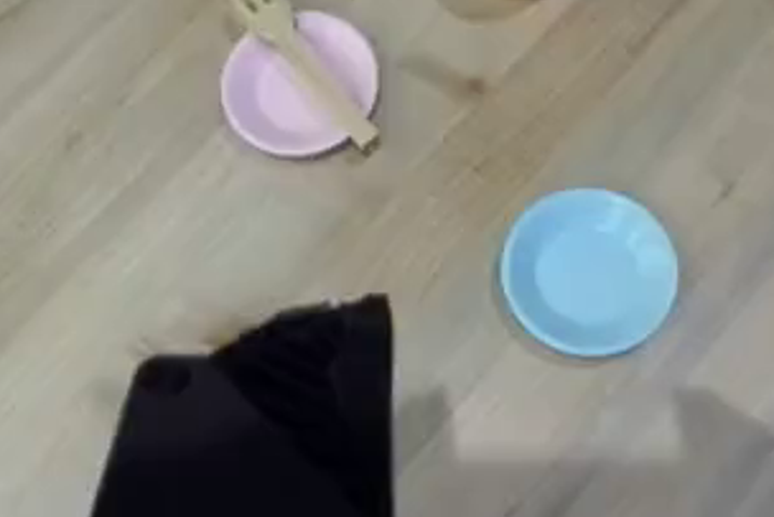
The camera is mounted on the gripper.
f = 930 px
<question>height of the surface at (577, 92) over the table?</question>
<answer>0.000 m</answer>
